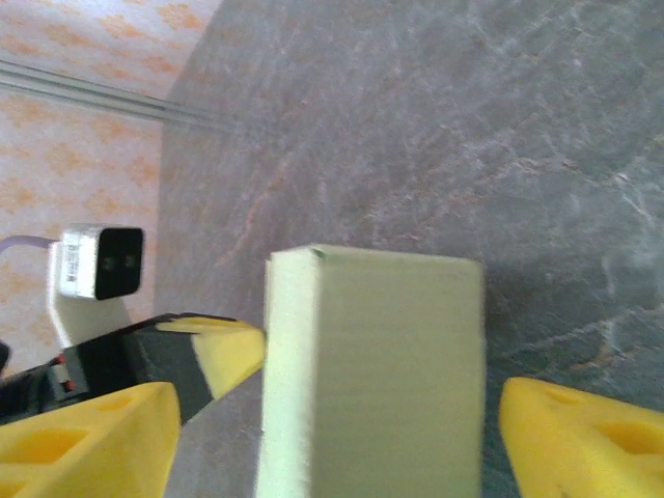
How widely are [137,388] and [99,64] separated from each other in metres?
0.719

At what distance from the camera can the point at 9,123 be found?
2.139 feet

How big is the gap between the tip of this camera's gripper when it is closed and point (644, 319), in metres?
0.089

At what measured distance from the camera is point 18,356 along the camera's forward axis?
0.638 m

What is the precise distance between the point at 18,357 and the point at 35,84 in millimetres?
442

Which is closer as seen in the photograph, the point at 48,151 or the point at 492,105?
the point at 492,105

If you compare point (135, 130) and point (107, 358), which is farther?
point (135, 130)

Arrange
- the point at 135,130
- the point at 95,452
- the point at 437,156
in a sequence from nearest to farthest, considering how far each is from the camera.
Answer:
the point at 95,452
the point at 437,156
the point at 135,130

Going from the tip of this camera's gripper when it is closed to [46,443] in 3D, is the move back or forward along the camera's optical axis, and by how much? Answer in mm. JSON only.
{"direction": "back", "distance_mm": 21}

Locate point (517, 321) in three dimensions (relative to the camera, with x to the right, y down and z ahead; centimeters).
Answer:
(6.4, 2.7, 14.3)

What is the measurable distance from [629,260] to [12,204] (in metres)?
0.810

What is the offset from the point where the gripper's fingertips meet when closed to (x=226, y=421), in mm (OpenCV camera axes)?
(-104, 131, 288)

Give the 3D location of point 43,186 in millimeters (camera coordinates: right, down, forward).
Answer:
(-490, -99, 672)

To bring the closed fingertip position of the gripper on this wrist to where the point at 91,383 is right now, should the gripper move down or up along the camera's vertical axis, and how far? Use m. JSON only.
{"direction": "down", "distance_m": 0.034}

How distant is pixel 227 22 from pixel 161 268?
410 millimetres

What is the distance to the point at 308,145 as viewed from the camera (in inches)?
10.98

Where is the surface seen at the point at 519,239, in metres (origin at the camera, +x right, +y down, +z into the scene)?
(0.066, -0.002, 0.145)

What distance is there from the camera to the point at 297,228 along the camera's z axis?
0.939 ft

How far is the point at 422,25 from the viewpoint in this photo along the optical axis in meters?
0.192

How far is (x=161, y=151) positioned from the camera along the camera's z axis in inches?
30.77

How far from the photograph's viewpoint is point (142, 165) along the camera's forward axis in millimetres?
760

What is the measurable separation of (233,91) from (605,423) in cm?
42.7

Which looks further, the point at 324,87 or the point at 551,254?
the point at 324,87

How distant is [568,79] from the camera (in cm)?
13.3

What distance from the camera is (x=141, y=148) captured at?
2.495ft

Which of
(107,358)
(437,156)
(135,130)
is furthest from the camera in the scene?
(135,130)

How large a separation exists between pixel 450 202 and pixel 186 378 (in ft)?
0.522
